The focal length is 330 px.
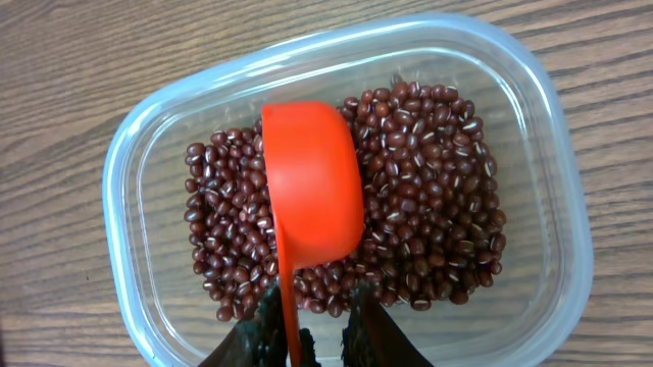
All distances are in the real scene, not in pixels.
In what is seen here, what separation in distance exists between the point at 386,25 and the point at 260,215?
3.81 inches

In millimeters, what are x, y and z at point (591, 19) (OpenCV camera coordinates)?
(125, -76, 154)

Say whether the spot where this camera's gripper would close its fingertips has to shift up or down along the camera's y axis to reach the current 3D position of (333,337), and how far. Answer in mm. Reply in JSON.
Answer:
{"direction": "down", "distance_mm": 50}

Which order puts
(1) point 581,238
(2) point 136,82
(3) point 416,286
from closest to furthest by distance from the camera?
(1) point 581,238
(3) point 416,286
(2) point 136,82

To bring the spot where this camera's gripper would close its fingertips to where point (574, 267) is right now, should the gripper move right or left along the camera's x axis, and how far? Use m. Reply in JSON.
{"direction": "right", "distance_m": 0.070}

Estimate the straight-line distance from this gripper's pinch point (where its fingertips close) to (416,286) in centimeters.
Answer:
5.4

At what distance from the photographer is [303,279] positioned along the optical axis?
151mm

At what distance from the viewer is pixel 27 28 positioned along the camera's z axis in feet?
0.751

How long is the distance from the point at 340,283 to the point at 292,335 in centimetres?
6.6

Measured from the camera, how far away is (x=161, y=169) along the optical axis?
0.667 ft

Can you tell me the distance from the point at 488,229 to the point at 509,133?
5.8cm

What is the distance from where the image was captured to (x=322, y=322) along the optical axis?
0.181m

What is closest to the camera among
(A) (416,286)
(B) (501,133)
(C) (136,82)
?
(A) (416,286)

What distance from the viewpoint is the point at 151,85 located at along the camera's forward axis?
207 mm

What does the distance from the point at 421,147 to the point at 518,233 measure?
72mm

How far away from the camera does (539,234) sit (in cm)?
15.9

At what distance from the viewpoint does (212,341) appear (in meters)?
0.197

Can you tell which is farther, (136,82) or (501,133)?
(136,82)

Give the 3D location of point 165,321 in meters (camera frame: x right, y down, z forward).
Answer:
(-0.062, 0.055, 0.129)

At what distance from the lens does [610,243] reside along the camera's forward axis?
5.99 inches

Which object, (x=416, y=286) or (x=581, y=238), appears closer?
(x=581, y=238)

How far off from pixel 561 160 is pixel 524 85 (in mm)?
24

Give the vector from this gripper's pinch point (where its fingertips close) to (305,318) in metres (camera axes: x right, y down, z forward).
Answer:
(-0.010, 0.041, 0.089)

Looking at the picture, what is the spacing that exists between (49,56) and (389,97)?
0.237 meters

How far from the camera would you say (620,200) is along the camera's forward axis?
5.96 inches

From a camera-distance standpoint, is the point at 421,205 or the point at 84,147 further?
the point at 84,147

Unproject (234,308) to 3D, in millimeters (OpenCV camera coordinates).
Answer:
(-41, 57, 149)
